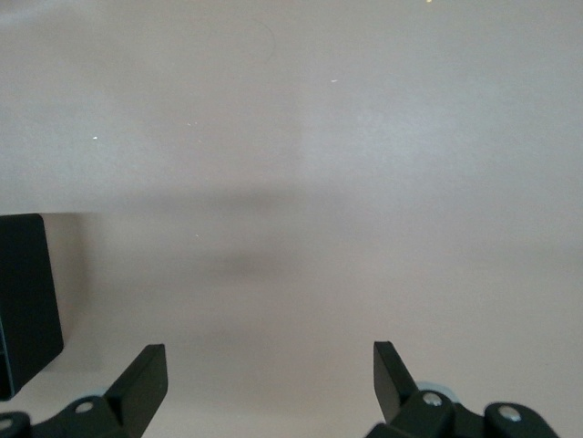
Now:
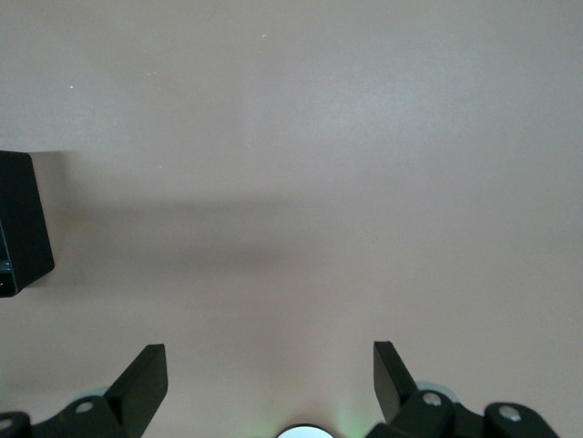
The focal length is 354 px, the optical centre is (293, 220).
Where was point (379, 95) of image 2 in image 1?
[479, 160]
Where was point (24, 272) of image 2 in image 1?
[24, 367]
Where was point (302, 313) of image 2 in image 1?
[364, 420]
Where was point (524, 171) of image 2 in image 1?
out of view
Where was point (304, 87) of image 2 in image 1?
[384, 147]
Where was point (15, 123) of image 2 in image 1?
[28, 178]
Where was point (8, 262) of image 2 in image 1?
[6, 362]
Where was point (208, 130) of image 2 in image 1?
[259, 195]
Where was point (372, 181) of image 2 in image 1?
[463, 265]
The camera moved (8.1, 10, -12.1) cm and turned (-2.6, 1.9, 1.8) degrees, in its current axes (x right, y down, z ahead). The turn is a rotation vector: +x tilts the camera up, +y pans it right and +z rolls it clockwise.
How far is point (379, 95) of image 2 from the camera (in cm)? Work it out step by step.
In image 1: (479, 160)
Lens distortion: small
With the camera's turn undone = (479, 160) rotated by (2.6, -1.9, -1.8) degrees = (464, 139)
Disparity in x = 464 - 379 = 85 px
Pixels from centre = 464 - 293 = 171 px
Depth = (focal length * move right - pixels from centre * move ahead) / disparity = (354 * 8.1 - 171 * (-12.1)) / 85 = (2867.4 - (-2069.1)) / 85 = 4936.5 / 85 = 58.1 cm
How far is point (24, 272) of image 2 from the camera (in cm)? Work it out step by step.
In image 1: (24, 367)
Lens distortion: small
With the camera's turn undone = (24, 367) rotated by (2.6, -1.9, -1.8) degrees = (15, 361)
Disparity in y = 361 - 272 = 89 px
Pixels from centre = 361 - 220 = 141 px
Depth = (focal length * move down - pixels from centre * move ahead) / disparity = (354 * 10 - 141 * (-12.1)) / 89 = (3540 - (-1706.1)) / 89 = 5246.1 / 89 = 58.9 cm
